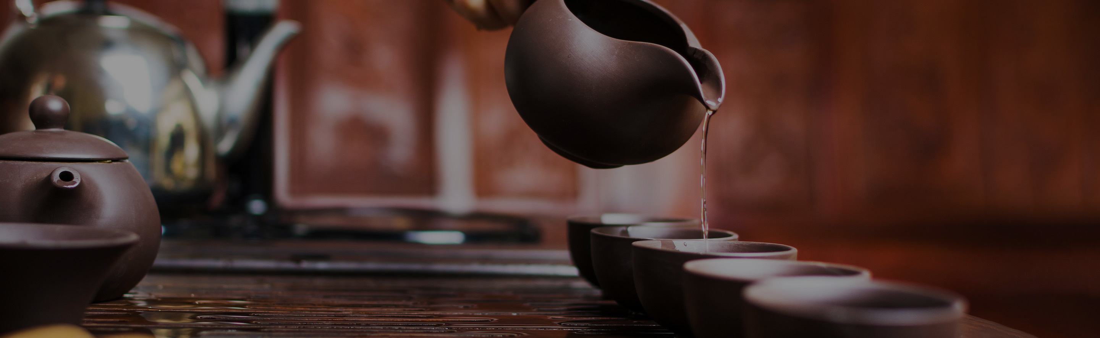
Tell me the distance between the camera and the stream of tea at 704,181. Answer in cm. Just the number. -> 29.2
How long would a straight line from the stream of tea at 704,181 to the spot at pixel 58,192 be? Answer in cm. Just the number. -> 21.1
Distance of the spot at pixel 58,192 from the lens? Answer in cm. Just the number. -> 27.3
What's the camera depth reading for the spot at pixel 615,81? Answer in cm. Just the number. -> 29.0
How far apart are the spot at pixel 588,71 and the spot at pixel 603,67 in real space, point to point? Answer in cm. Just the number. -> 0.6
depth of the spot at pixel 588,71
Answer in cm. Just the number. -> 29.4
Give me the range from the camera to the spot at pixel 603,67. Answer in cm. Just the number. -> 29.1
